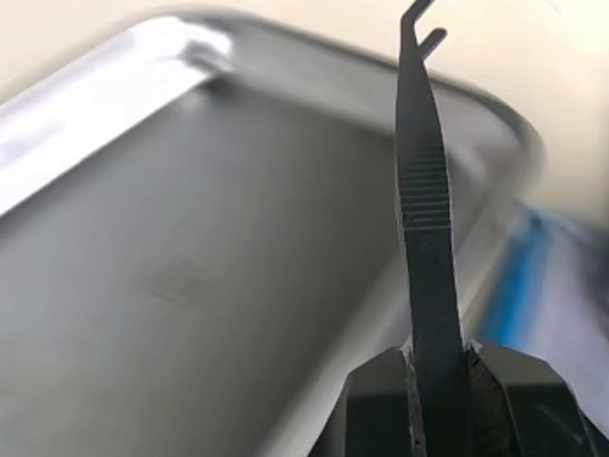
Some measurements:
the point at 77,95 depth from viewpoint: 35cm
the point at 39,140 to the point at 480,405 dist: 28cm
line length the point at 72,125 to the point at 431,246: 26cm
